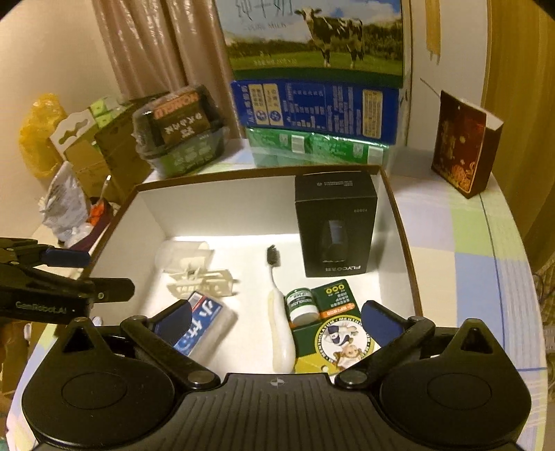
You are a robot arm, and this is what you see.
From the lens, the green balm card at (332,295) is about 30.5 centimeters away.
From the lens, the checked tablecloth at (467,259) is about 29.9 centimeters away.
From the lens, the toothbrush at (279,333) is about 26.9 centimeters away.
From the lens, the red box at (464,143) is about 32.0 centimeters away.
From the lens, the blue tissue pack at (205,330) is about 26.9 centimeters away.
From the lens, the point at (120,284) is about 16.8 centimeters away.
